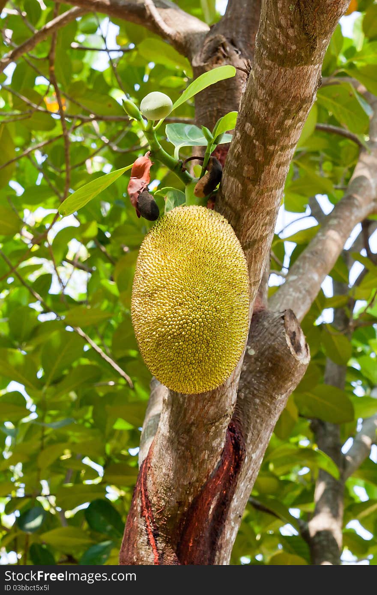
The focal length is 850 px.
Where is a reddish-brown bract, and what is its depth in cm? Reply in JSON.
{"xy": [139, 179], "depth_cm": 158.3}
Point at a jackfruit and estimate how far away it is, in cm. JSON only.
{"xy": [190, 300], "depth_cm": 144.9}
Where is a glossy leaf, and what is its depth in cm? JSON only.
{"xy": [89, 191], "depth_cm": 157.5}
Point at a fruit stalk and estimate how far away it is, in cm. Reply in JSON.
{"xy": [165, 155], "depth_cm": 158.8}
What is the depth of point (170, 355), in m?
1.455
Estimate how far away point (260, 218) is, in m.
1.554
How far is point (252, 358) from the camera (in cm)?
189.9
